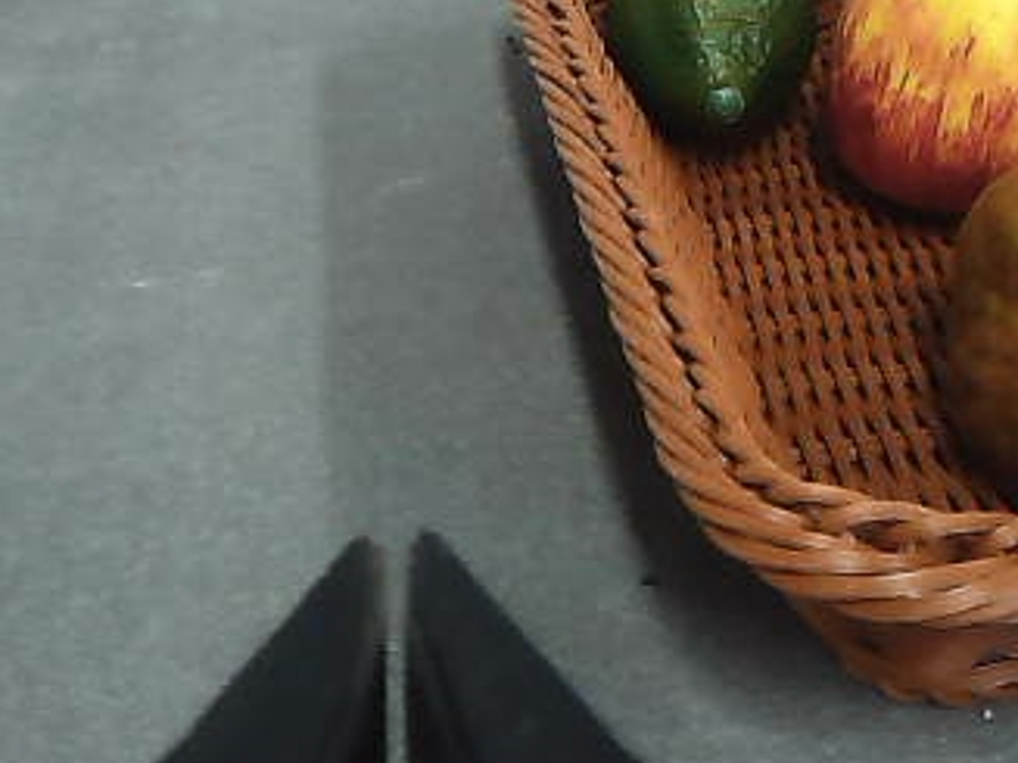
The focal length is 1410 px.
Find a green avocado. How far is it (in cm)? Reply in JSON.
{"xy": [708, 1], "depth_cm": 36.1}
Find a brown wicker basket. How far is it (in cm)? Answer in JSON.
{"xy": [770, 297], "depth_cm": 32.9}
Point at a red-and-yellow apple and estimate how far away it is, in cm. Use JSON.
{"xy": [991, 26], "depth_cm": 30.9}
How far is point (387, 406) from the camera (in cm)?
32.4
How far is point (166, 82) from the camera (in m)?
0.474
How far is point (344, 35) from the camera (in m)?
0.496
